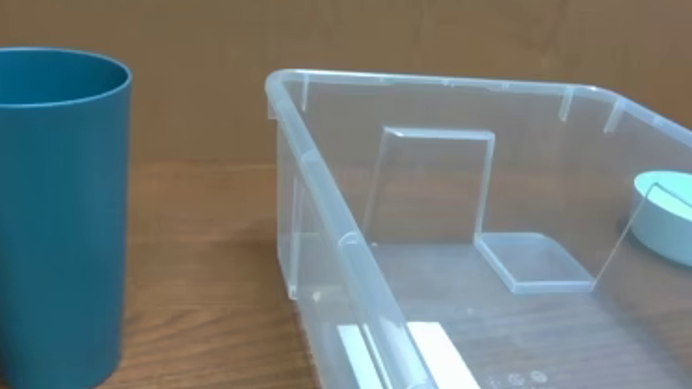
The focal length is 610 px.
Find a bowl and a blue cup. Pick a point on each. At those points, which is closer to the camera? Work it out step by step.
Bowl: at (685, 203), depth ≈ 38.3 cm
Blue cup: at (53, 259), depth ≈ 27.7 cm
Compare the depths: 27.7 < 38.3
Answer: blue cup
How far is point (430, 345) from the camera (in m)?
0.383
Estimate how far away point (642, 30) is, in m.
0.618
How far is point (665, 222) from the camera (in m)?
0.400
